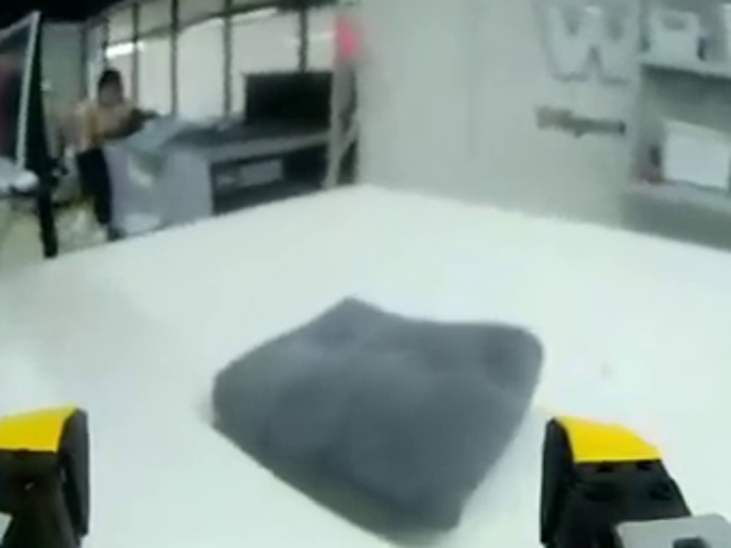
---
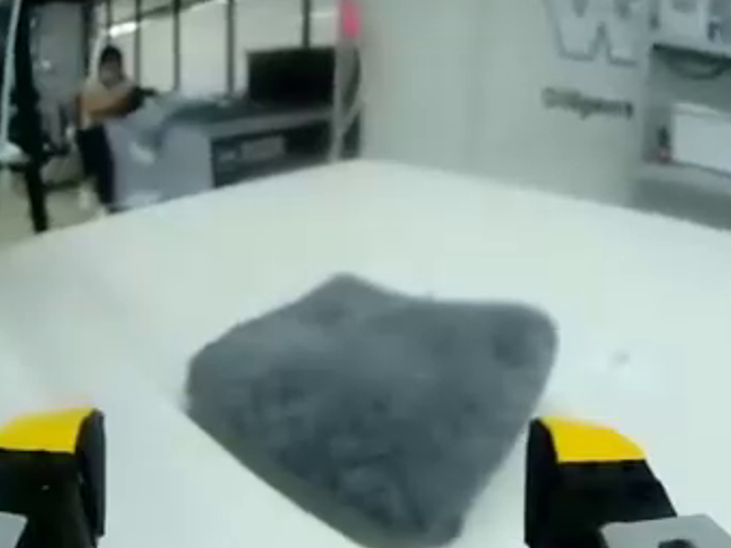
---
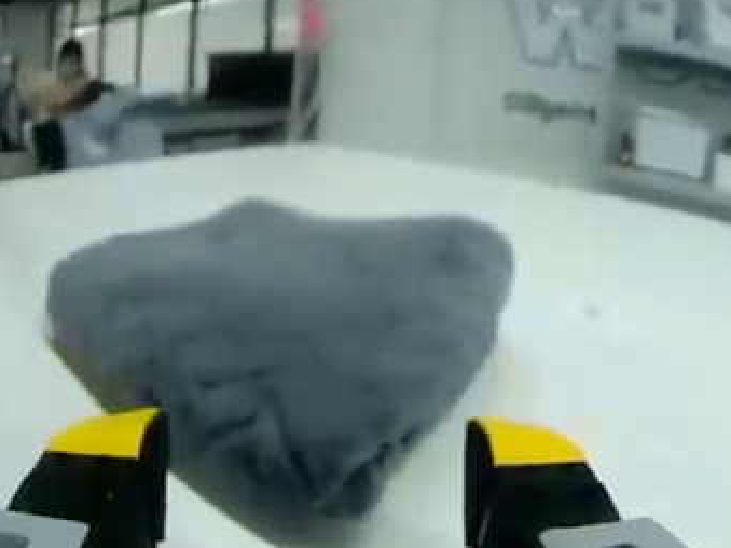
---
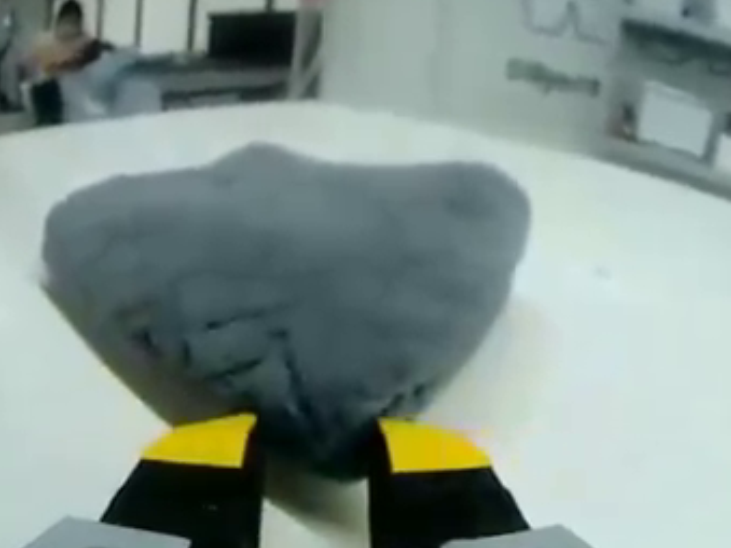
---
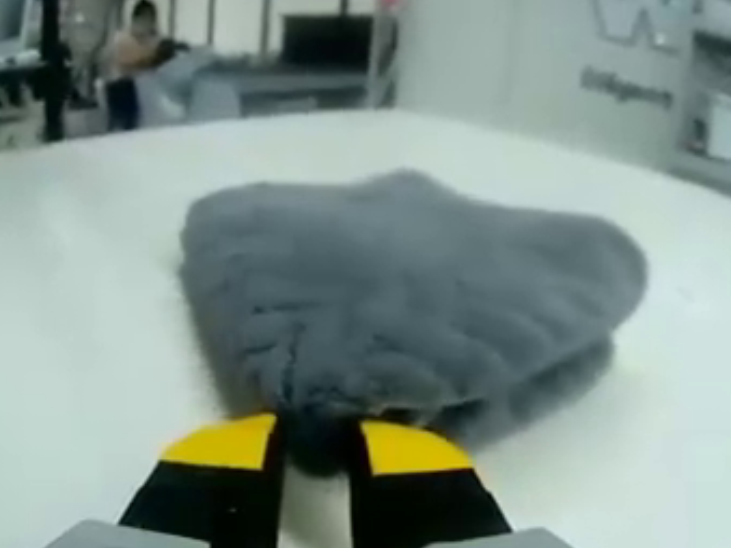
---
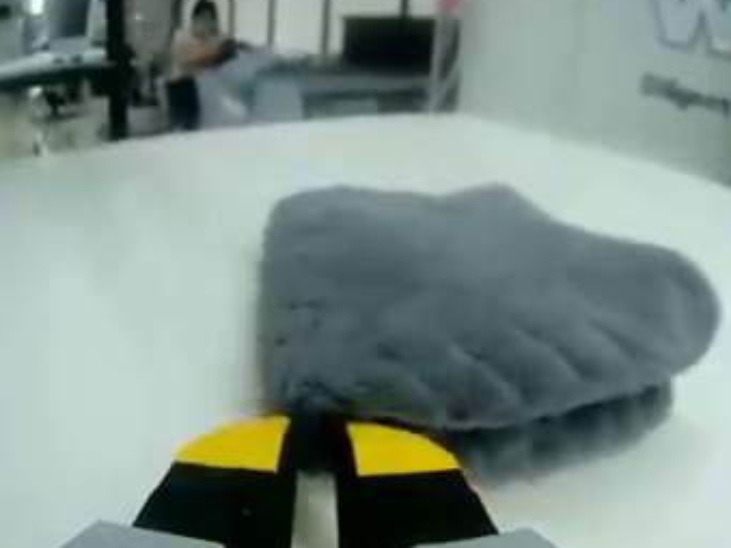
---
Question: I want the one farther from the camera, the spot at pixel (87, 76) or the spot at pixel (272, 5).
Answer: The spot at pixel (272, 5)

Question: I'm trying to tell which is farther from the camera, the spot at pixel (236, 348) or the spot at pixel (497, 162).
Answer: The spot at pixel (497, 162)

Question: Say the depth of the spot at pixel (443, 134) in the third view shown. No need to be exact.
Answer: 2.6 metres

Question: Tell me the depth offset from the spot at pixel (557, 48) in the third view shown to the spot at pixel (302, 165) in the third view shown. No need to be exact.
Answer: -1.3 metres

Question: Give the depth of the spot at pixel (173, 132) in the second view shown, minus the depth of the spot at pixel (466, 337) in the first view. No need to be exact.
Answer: 1.7 metres

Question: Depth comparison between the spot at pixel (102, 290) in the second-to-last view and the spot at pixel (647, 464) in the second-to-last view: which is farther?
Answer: The spot at pixel (102, 290) in the second-to-last view

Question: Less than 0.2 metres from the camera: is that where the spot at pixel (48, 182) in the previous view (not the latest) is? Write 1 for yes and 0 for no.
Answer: 0

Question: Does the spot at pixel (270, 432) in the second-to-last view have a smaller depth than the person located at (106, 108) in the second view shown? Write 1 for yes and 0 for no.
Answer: 1

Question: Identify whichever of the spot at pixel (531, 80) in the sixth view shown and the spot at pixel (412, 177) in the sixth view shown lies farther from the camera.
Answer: The spot at pixel (531, 80) in the sixth view shown

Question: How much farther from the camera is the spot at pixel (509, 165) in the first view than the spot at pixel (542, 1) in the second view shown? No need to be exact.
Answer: 0.5 metres

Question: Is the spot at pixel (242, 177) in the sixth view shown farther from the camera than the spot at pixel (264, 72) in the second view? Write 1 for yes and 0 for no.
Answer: 0

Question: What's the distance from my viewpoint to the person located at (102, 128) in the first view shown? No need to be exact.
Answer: 2.5 metres

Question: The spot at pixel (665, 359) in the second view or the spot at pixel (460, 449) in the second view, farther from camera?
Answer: The spot at pixel (665, 359) in the second view

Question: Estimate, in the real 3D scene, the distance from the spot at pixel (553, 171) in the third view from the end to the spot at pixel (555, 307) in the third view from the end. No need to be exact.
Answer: 0.4 metres

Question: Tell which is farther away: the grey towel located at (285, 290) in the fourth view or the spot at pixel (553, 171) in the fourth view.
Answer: The spot at pixel (553, 171) in the fourth view

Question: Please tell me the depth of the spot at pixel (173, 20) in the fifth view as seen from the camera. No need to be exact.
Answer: 4.7 metres

